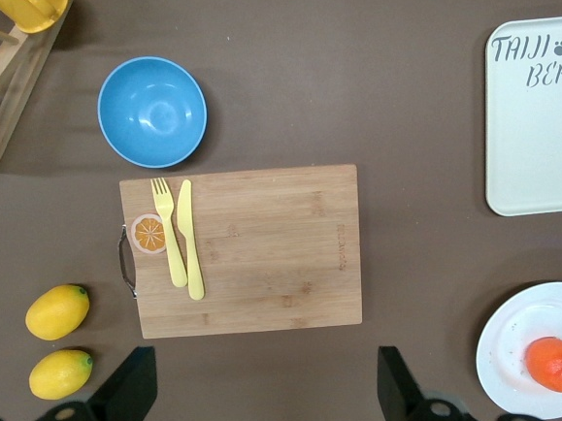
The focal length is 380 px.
<question>depth of the spot at (x=122, y=141)
[centimeters]</question>
<answer>49.3 centimeters.</answer>
<question>What's the difference between how far the spot at (x=72, y=127) is and how far the spot at (x=129, y=384) is from the camera? [centimeters]</question>
<answer>40.0 centimeters.</answer>
<question>Where along the depth axis is the spot at (x=19, y=137), counting from the camera? [centimeters]</question>
<answer>53.0 centimeters.</answer>
